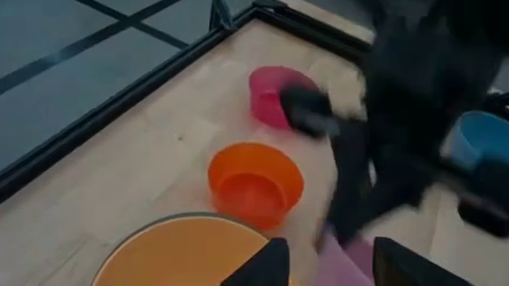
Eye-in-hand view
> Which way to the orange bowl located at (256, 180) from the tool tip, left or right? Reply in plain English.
The side of the gripper that the orange bowl located at (256, 180) is on is the left.
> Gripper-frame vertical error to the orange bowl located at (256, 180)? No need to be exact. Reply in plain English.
The up/down offset of the orange bowl located at (256, 180) from the tool axis, in the gripper frame, is 4 inches down.
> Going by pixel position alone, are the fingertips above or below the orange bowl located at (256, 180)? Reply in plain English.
The fingertips appear below the orange bowl located at (256, 180) in the frame.
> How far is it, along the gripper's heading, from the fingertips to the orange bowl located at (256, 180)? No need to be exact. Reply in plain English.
The forward offset of the orange bowl located at (256, 180) from the gripper's fingertips along the approach axis is 15 inches.
